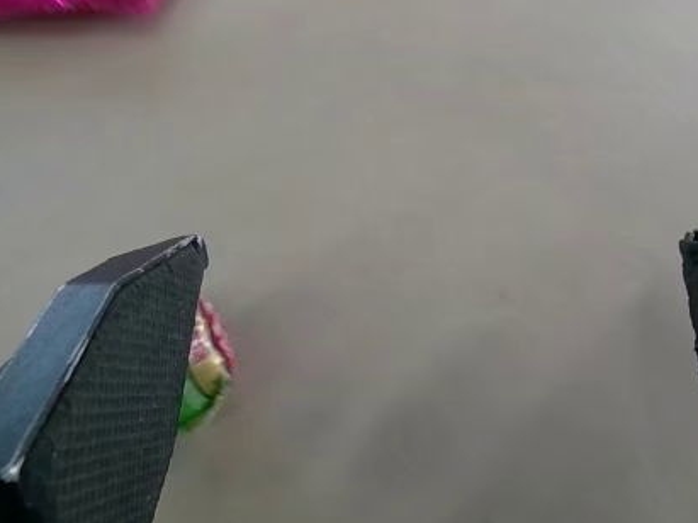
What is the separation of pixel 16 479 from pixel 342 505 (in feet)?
0.166

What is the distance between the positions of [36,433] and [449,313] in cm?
7.0

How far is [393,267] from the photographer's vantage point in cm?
12.2

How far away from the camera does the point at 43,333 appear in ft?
0.236

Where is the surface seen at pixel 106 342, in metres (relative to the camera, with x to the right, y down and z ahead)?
(-0.025, 0.008, 0.071)

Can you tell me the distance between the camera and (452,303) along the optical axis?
11.5cm

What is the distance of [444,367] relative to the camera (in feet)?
0.353

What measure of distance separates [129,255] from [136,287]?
0.016 m

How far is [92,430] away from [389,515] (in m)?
0.045

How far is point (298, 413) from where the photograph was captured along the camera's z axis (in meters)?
0.107

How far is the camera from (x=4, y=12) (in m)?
0.182

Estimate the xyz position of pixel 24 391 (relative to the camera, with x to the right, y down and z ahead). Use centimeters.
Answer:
(-3.0, 1.2, 6.4)

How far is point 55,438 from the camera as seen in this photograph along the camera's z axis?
0.061 meters

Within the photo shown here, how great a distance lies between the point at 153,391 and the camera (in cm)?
8.2

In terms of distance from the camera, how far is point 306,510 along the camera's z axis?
97 millimetres

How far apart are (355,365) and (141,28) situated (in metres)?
0.119

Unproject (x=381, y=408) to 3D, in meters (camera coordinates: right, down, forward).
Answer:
(0.005, 0.023, 0.106)
